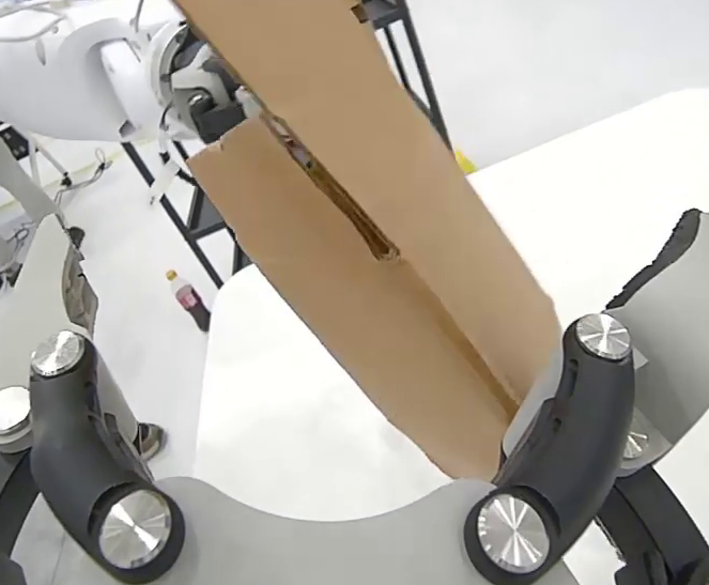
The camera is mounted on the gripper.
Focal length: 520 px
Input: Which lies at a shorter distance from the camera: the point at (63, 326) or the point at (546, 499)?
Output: the point at (546, 499)
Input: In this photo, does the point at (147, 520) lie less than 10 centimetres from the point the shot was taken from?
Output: yep
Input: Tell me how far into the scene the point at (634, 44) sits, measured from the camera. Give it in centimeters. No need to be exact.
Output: 201 centimetres
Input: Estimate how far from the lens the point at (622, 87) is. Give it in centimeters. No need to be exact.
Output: 183 centimetres
